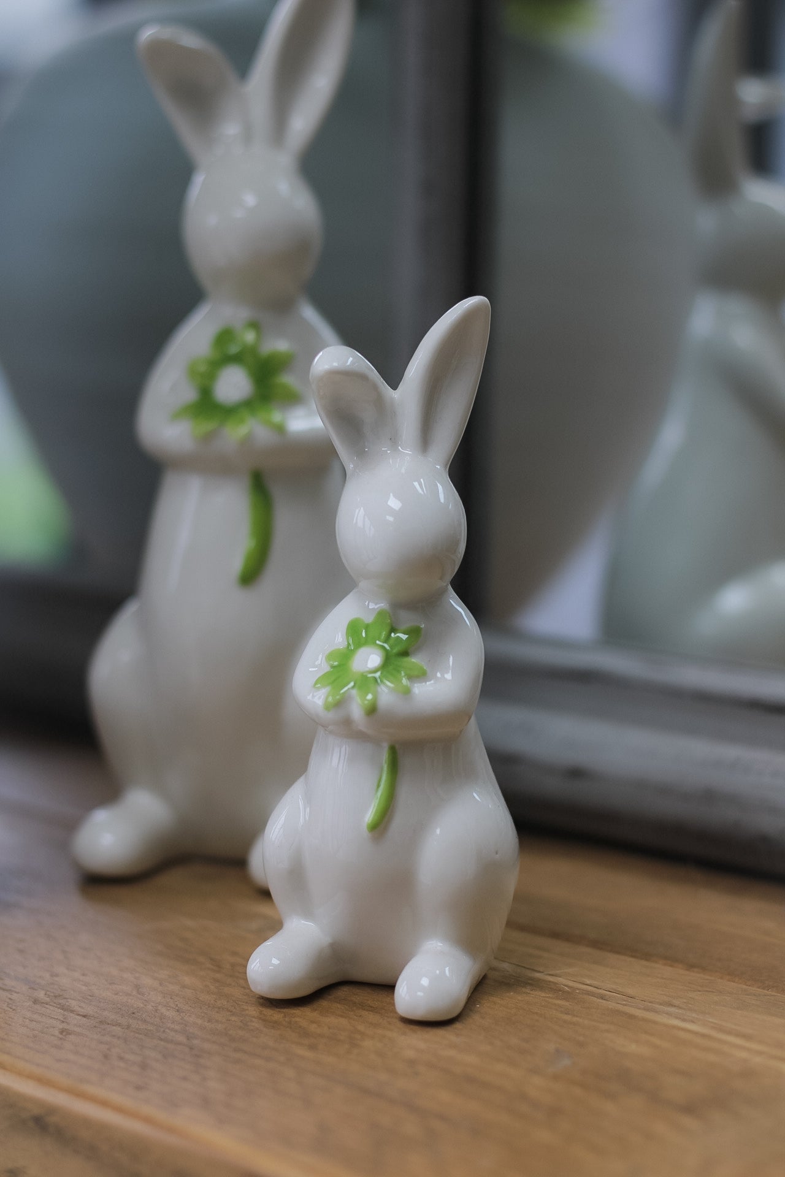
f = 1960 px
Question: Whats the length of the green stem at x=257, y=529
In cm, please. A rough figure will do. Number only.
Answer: 3

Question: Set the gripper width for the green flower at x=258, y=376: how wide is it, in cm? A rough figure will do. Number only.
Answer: 3

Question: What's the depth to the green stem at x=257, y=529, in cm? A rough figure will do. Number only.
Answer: 51

